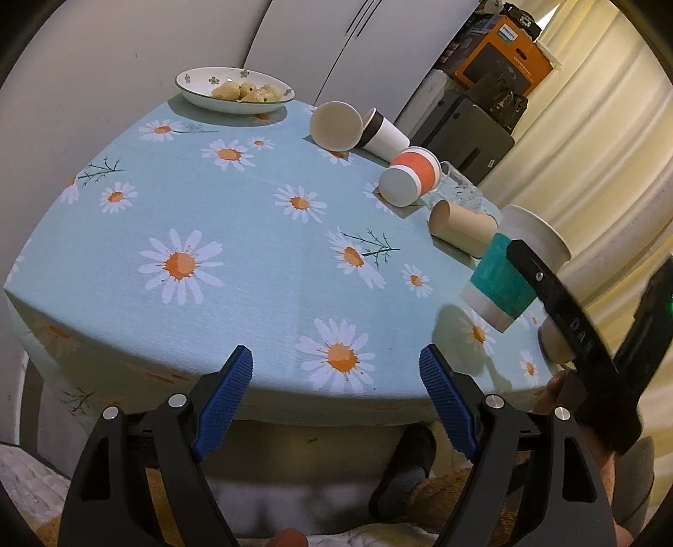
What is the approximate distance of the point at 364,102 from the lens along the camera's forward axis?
129.5cm

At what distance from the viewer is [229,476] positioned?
1.223 feet

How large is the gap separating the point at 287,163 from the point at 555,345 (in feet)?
1.578

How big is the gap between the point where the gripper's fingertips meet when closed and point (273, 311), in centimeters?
6.4

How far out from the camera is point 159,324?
133 millimetres

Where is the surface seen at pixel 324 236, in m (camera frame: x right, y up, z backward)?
(-0.012, 0.042, -0.239)

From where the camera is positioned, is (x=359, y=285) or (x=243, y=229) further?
(x=359, y=285)

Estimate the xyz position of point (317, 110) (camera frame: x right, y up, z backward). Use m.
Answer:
(-0.028, 0.234, -0.299)

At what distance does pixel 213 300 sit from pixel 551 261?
246 millimetres

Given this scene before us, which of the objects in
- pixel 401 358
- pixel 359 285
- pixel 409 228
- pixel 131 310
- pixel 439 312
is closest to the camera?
pixel 131 310

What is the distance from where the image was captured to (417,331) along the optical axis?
0.225 meters

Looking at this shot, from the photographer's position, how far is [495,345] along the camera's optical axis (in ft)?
0.892

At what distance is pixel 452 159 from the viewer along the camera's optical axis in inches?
43.04

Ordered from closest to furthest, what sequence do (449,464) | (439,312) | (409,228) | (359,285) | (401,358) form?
(401,358), (359,285), (439,312), (409,228), (449,464)

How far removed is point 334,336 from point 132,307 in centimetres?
14.3

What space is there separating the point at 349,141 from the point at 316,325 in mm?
272

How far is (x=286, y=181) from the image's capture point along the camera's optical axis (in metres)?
0.260

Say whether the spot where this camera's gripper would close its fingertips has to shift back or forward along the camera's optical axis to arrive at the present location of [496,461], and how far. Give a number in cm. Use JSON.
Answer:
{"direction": "back", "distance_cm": 8.4}

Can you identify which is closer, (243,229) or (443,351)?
(243,229)

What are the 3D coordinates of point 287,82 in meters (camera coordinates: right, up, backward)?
(-0.295, 1.160, -1.169)

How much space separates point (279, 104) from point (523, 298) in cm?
37.9

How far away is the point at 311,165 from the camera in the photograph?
0.977 feet

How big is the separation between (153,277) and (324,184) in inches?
8.25

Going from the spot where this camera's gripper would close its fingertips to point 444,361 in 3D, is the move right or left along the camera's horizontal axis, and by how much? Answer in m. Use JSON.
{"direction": "right", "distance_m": 0.044}

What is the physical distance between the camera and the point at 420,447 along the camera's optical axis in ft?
1.737

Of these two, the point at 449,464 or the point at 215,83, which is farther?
the point at 449,464

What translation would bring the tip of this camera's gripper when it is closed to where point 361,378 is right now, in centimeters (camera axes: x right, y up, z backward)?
(1.7, -3.4, -4.5)
